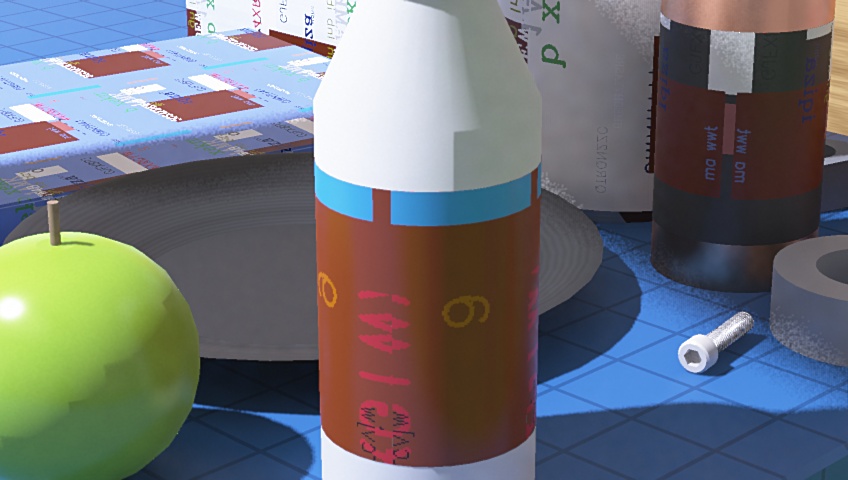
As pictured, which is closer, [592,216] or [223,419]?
[223,419]

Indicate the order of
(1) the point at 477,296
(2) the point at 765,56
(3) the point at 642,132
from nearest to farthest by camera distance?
(1) the point at 477,296 → (2) the point at 765,56 → (3) the point at 642,132

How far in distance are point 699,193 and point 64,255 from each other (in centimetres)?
20.7

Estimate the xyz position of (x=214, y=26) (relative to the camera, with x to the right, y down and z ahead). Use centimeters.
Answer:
(-9.3, -9.5, 83.6)

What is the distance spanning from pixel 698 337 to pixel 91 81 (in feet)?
1.049

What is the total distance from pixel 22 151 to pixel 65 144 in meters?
0.016

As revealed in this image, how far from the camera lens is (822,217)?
62.1 centimetres

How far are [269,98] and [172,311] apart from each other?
0.289 metres

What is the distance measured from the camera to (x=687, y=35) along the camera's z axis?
540 millimetres

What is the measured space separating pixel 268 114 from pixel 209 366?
198 mm

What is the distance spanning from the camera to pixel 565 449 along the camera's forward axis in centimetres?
46.0

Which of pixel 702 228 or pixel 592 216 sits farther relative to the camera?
pixel 592 216

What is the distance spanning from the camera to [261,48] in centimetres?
78.1

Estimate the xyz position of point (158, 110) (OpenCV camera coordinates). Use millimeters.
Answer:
(-98, -48, 693)

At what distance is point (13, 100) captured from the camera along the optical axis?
0.707 meters

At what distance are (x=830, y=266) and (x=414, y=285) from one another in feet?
0.586

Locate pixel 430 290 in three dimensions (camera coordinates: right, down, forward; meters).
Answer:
(0.001, 0.011, 0.403)

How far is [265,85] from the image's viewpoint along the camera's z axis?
72.6 centimetres

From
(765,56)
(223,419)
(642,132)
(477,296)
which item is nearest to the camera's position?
(477,296)

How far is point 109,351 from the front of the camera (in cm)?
41.1

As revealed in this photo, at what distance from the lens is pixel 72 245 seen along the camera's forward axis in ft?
1.403

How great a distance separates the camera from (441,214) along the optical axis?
1.304 feet

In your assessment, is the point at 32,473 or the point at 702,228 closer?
the point at 32,473
